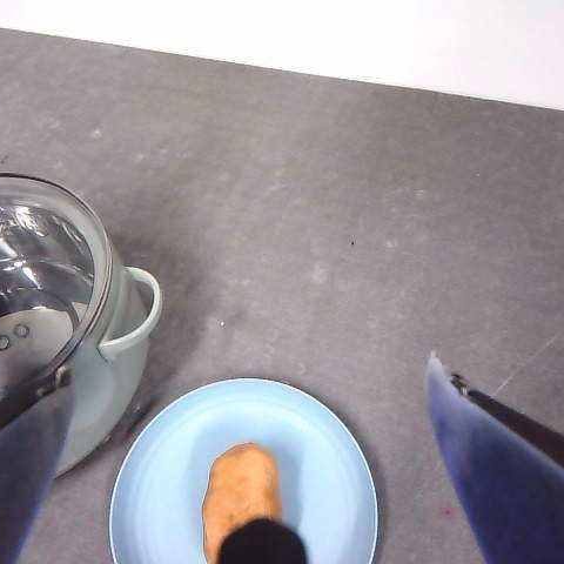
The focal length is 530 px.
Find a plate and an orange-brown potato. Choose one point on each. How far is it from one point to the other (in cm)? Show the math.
Plate: at (329, 499), depth ≈ 41.8 cm
Orange-brown potato: at (242, 494), depth ≈ 37.1 cm
Difference in the image plane ≈ 7.1 cm
Depth difference = 41.8 - 37.1 = 4.7 cm
Total distance = sqrt(difference in the image plane^2 + depth difference^2) = sqrt(7.1^2 + 4.7^2) = 8.5 cm
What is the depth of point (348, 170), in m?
0.635
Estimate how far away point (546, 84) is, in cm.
66.1
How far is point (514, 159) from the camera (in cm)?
63.0
